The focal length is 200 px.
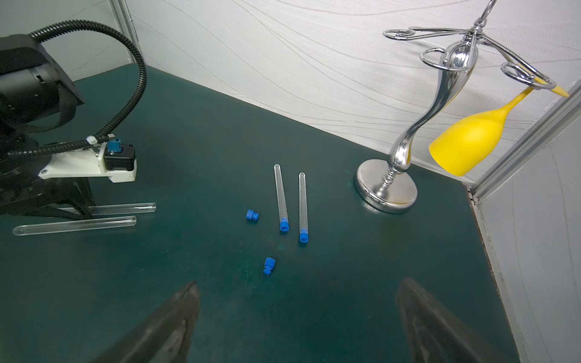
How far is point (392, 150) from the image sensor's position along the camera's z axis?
1.465 feet

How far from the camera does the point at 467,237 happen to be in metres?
0.449

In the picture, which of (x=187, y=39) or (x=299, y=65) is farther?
(x=187, y=39)

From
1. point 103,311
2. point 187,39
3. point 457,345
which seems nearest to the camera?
point 457,345

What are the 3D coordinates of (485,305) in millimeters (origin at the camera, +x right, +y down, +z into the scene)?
(323, 208, 351)

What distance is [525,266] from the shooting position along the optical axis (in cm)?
38.5

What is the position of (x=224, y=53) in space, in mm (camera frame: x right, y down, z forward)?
(-220, -347, 611)

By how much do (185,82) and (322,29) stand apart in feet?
1.580

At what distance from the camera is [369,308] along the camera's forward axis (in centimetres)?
31.6

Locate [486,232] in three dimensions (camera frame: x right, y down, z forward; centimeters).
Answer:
(43.8, 12.0, 47.2)

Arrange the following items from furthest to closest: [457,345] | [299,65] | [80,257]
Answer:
[299,65] > [80,257] > [457,345]

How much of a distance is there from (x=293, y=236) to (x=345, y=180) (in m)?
0.202

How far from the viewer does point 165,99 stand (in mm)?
601

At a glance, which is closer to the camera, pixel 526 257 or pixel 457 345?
pixel 457 345

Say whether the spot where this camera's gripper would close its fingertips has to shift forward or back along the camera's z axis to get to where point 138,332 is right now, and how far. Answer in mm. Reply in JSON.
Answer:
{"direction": "back", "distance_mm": 32}

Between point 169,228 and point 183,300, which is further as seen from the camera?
point 169,228

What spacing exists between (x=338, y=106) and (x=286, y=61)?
18.4cm

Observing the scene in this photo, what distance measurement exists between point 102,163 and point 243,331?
27.9cm

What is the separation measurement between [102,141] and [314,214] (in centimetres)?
35.1

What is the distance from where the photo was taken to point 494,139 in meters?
0.345

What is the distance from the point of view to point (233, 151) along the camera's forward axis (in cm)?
50.2

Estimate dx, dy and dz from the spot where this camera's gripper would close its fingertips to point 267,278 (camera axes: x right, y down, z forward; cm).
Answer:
(-4.7, 9.7, 22.3)

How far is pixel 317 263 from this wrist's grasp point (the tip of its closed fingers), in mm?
270

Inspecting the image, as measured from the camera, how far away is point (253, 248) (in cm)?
34.6

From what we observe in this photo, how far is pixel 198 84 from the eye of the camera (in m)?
0.691

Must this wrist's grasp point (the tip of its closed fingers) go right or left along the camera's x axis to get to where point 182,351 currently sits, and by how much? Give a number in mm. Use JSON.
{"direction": "left", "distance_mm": 47}

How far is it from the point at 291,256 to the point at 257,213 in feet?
0.336
